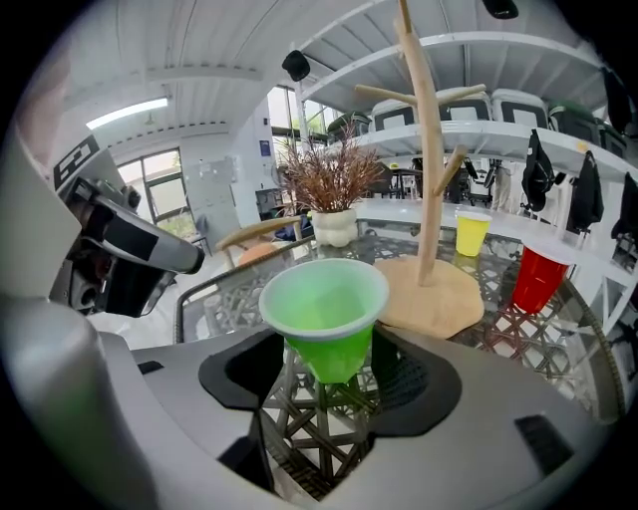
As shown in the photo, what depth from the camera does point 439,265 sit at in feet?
0.666

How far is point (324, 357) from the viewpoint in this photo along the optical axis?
0.069 metres

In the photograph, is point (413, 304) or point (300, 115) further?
point (300, 115)

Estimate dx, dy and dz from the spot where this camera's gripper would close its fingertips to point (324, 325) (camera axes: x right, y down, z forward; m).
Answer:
(0.005, -0.002, -0.005)

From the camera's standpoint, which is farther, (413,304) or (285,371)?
(413,304)

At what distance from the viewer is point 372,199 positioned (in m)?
1.240

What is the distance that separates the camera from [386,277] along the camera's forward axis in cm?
20.2

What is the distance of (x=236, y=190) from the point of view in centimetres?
303.7

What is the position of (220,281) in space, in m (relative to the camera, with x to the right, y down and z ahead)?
(-0.221, 0.058, 0.275)

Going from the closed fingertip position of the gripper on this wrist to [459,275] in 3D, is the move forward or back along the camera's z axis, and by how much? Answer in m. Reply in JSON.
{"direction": "forward", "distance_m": 0.064}

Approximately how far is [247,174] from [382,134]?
3.792 metres

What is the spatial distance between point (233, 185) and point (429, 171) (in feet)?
12.793

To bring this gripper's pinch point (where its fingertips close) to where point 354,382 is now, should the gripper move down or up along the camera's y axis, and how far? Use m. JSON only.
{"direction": "down", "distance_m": 0.054}

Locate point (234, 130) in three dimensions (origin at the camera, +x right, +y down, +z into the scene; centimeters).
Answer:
(-221.6, -296.1, 269.6)

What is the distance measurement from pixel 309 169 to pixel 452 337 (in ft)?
1.075

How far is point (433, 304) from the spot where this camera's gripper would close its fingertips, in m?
0.126

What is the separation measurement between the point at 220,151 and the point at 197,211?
4.895ft

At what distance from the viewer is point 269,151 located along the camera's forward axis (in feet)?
11.757

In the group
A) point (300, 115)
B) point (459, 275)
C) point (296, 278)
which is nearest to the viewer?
point (296, 278)

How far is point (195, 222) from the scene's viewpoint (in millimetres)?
2472

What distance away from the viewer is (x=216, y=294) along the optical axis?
0.774ft

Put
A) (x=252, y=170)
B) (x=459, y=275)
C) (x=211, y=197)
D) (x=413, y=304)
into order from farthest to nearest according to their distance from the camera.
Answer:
(x=252, y=170), (x=211, y=197), (x=459, y=275), (x=413, y=304)

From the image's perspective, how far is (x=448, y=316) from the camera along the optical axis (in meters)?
0.120

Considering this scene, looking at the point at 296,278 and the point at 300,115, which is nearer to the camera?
the point at 296,278

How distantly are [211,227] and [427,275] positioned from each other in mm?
3670

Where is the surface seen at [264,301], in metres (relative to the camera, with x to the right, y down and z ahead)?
(-0.034, 0.026, 0.077)

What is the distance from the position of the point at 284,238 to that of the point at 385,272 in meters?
1.312
